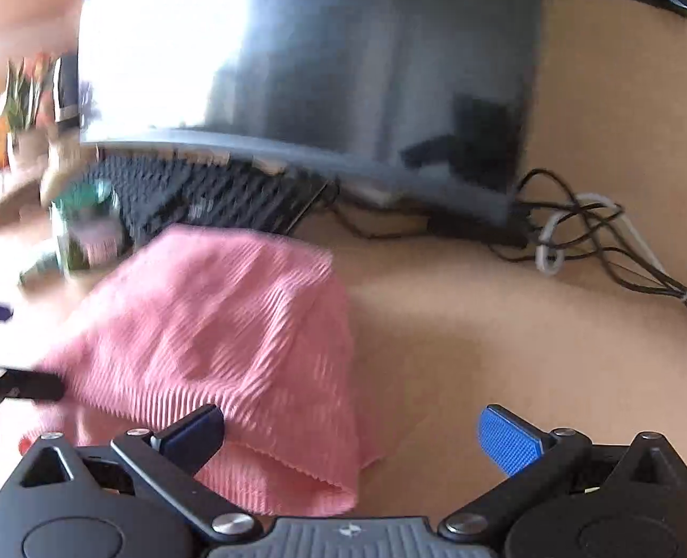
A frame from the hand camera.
[request] how far away is point x=289, y=196 from the camera in this shot
[reply] 35.0 cm
[request] How far does point x=587, y=109 lie from the point of view of this shot?
[reply] 30.3 cm
[request] In this picture, how far from the camera is point x=298, y=52?
[reply] 26.6 cm
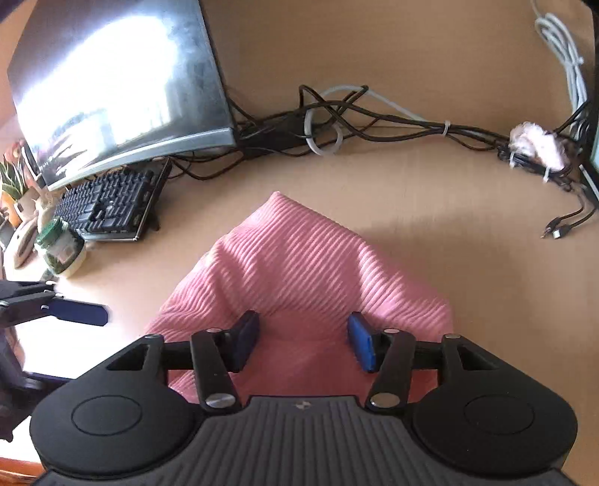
[request] how far away is point x=506, y=250 from the camera in this shot
[reply] 18.2 cm
[request] How far does point x=120, y=77 lie from the point of view of this shot?
[reply] 21.7 cm
[request] In this picture, how far from the camera is point x=260, y=244?
[reply] 14.2 cm
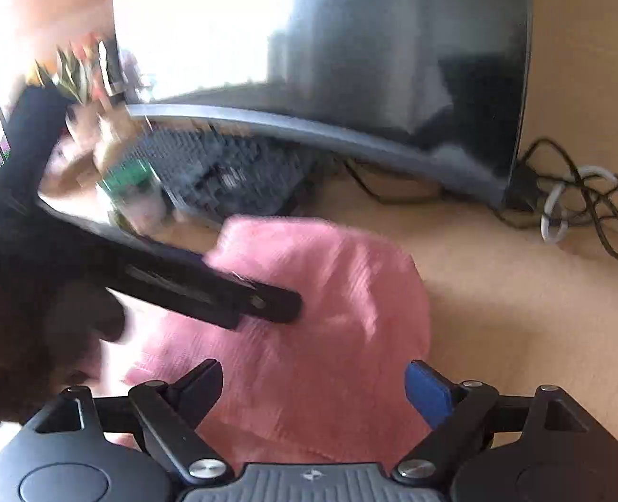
[request] how far away is point x=441, y=432 from the camera in this shot
[reply] 6.4 cm
[request] How far does point x=537, y=377 lie from the point of view of this shot?
[reply] 18.7 cm
[request] In this picture, how far from the camera is point x=414, y=189?
[reply] 38.0 cm
